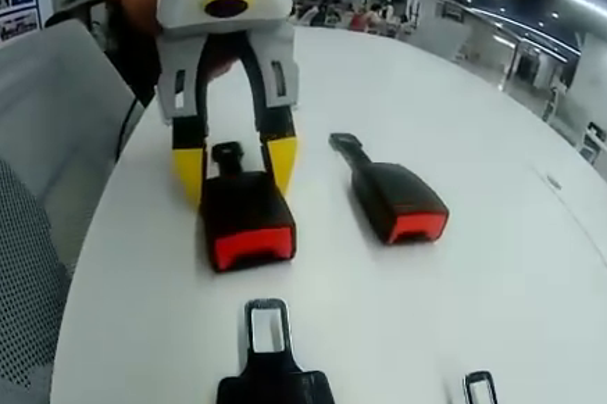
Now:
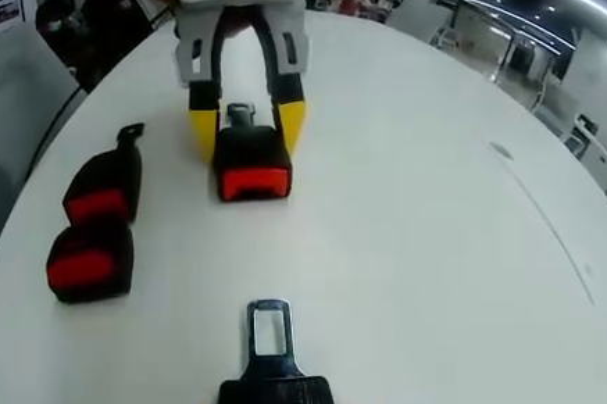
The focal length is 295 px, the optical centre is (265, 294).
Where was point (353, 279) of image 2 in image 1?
[494, 322]
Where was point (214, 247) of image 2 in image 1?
[383, 295]
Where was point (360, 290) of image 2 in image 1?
[500, 332]
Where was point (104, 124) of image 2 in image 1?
hidden
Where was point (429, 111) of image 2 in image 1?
[490, 144]
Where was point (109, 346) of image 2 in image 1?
out of view
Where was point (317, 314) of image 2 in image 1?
[479, 358]
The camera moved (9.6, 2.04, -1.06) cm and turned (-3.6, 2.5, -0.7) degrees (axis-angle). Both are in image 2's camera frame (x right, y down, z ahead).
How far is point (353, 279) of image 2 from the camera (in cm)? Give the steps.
Same point in image 1: (494, 322)
Lens distortion: too large to triangulate
Depth: about 17.6 cm
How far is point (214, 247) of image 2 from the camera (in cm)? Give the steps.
Same point in image 1: (383, 295)
Lens distortion: too large to triangulate
Depth: about 18.2 cm
